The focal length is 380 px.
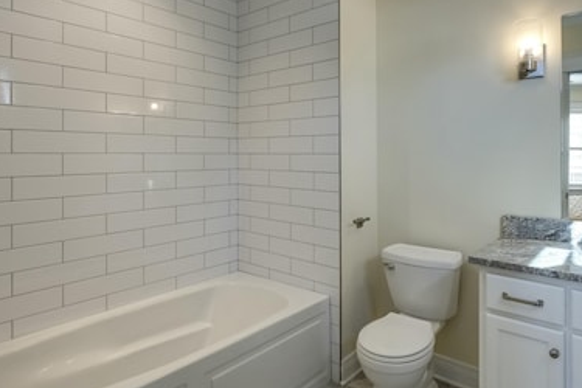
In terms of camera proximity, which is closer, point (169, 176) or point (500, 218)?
point (500, 218)

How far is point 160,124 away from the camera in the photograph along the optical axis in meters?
2.36

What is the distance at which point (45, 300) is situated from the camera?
2030 millimetres

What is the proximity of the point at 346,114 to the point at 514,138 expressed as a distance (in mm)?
931

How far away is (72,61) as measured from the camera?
2004mm

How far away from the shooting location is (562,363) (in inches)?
51.7

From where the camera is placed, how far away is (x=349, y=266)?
2.30m

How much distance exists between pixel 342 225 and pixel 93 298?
137cm

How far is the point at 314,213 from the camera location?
2.33 m

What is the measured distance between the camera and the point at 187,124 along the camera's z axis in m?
2.47

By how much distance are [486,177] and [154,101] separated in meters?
1.96

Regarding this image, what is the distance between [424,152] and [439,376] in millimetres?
1348

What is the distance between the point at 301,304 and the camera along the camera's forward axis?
86.5 inches

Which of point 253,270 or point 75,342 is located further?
point 253,270

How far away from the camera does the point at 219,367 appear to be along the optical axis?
179 centimetres

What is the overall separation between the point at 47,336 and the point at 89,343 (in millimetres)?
202

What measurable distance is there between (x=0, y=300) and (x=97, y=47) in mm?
1276

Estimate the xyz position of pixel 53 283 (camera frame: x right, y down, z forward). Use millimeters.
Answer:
(-1122, 416, 2045)

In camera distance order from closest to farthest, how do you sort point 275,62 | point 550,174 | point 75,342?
1. point 550,174
2. point 75,342
3. point 275,62

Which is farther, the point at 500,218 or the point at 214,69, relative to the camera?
the point at 214,69

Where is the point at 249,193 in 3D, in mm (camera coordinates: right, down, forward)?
(-267, -20, 2734)

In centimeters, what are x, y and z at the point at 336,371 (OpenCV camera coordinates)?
(30, 105, 235)

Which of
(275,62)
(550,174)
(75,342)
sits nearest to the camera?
(550,174)
